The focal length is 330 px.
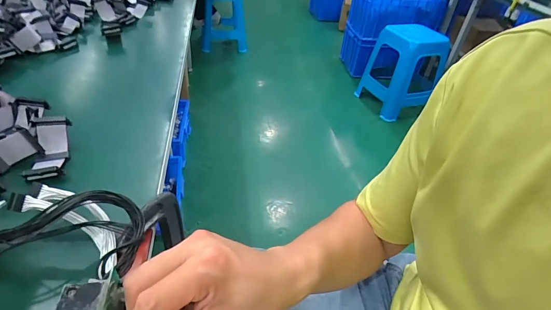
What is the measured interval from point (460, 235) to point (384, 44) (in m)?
1.856

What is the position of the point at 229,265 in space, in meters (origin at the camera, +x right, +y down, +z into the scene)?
(-0.031, 0.075, 0.226)

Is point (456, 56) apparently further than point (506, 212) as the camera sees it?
Yes

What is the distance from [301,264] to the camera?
28.4 centimetres

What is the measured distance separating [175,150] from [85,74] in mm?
836

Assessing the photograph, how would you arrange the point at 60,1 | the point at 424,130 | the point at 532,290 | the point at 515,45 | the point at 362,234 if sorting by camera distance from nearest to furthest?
1. the point at 532,290
2. the point at 515,45
3. the point at 424,130
4. the point at 362,234
5. the point at 60,1

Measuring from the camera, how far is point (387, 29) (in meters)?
1.827

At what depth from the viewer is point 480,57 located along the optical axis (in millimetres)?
262

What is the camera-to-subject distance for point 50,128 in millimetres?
436

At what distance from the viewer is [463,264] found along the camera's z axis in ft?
0.866

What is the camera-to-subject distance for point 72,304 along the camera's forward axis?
0.216 meters

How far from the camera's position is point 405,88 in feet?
6.194

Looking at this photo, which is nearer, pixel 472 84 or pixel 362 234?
pixel 472 84

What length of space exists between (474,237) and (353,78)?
2255 millimetres

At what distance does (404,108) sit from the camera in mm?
1920

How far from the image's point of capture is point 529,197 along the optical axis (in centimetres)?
21.8

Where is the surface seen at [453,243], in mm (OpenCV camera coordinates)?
(147, 74, 272)

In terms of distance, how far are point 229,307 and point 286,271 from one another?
5.6 cm

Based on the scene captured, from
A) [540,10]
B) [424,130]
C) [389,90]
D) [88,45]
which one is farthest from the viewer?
[389,90]

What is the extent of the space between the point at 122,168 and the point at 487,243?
420mm

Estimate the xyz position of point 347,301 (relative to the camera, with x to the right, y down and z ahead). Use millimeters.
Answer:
(101, 206, 461)

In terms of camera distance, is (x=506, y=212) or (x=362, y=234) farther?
(x=362, y=234)

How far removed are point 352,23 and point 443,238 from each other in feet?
7.796
